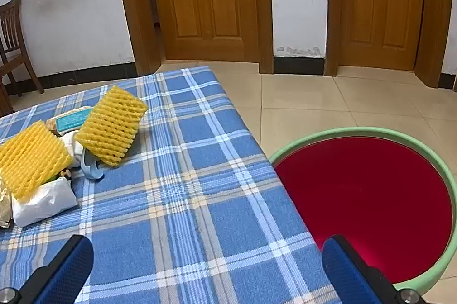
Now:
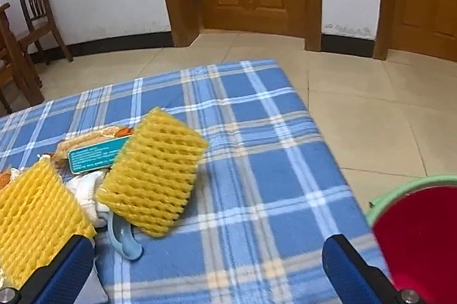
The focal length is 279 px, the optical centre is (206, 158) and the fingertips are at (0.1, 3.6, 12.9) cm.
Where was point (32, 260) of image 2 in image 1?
[29, 175]
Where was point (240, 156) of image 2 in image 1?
[172, 121]
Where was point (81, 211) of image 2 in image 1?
[64, 146]
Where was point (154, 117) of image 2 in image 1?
[113, 89]
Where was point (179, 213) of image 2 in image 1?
[128, 148]
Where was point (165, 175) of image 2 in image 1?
[119, 123]
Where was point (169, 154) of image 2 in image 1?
[121, 111]
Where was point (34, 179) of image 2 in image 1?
[32, 132]
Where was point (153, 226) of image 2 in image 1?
[110, 157]
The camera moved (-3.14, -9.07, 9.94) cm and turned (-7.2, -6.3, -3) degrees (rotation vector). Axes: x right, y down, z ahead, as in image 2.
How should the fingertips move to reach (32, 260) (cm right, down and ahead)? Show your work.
Same point in image 1: (29, 175)
Lens distortion: too large to triangulate
Estimated depth ≈ 15.2 cm
Right of the camera ≈ -11.7 cm
Down from the camera ≈ 6.9 cm
From the fingertips = (right, down, depth) − fingertips = (-11.7, 6.9, 15.2) − (0.1, 3.6, 12.9) = (-11.8, 3.3, 2.3) cm
Would the fingertips close on that exact spot? no
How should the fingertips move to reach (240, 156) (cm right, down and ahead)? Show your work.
Same point in image 1: (172, 121)
Lens distortion: small
Corrected for the turn = (172, 121) rotated by (7.2, 6.3, 3) degrees = (205, 84)
Parallax in y = 84 − 156 = -72 px
Pixels from centre = 84 − 158 = -74 px
Depth = (focal length × move down − pixels from centre × move ahead) / parallax = (279 × (-9.07) − (-74) × 9.94) / (-72) = (-2530.53 − (-735.56)) / (-72) = -1794.97 / (-72) = 24.9 cm
Right of the camera = (x − centre x) × depth / focal length = (240 − 206) × 24.9 / 279 = 3.0 cm
Down from the camera = (y − centre y) × depth / focal length = (156 − 158) × 24.9 / 279 = -0.2 cm
From the fingertips = (right, down, depth) − fingertips = (3.0, -0.2, 24.9) − (0.1, 3.6, 12.9) = (2.9, -3.8, 12.0) cm
Would the fingertips close on that exact spot? no
